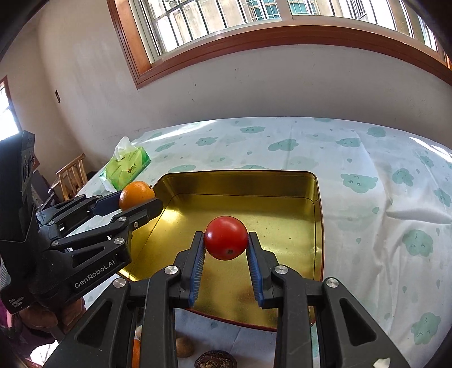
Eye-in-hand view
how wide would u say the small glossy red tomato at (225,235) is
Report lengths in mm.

29

